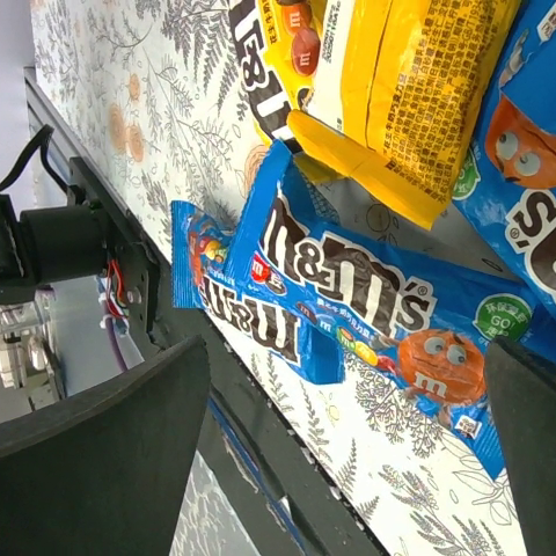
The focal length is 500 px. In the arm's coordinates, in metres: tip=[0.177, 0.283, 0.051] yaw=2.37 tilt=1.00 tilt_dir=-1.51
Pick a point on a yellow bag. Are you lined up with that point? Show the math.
Yellow bag: pixel (410, 51)
Spot straight below the gripper: (395, 328)
Error right in the picture: about 0.012 m
Error up in the picture: about 0.080 m
Picture right, in the arm's axes = (cos(yaw), sin(yaw)) = (cos(2.37), sin(2.37)) = (-0.717, 0.697)
Picture up, in the arm's axes = (-sin(yaw), cos(yaw)) = (-0.697, -0.717)
Move = error right * picture right + error up * picture up = 0.012 * (-0.717, 0.697) + 0.080 * (-0.697, -0.717) = (-0.064, -0.049) m
Goal = tip + move = (0.177, 0.283) + (-0.064, -0.049) = (0.113, 0.234) m
Distance to move = sqrt((-0.064)^2 + (-0.049)^2) = 0.081 m
Lined up (within 0.02 m)? 0.081 >= 0.02, so no
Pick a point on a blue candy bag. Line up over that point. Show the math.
Blue candy bag: pixel (205, 289)
Spot straight below the gripper: (395, 328)
Error right in the picture: about -0.135 m
Error up in the picture: about -0.016 m, ignoring height (the point only appears above the landing spot because of the viewpoint)
Picture right, in the arm's axes = (cos(yaw), sin(yaw)) = (cos(2.37), sin(2.37)) = (-0.717, 0.697)
Picture up, in the arm's axes = (-sin(yaw), cos(yaw)) = (-0.697, -0.717)
Move = error right * picture right + error up * picture up = -0.135 * (-0.717, 0.697) + (-0.016) * (-0.697, -0.717) = (0.108, -0.083) m
Goal = tip + move = (0.177, 0.283) + (0.108, -0.083) = (0.285, 0.200) m
Distance to move = sqrt(0.108^2 + (-0.083)^2) = 0.136 m
Lined up to begin with (within 0.02 m)? 0.136 >= 0.02, so no
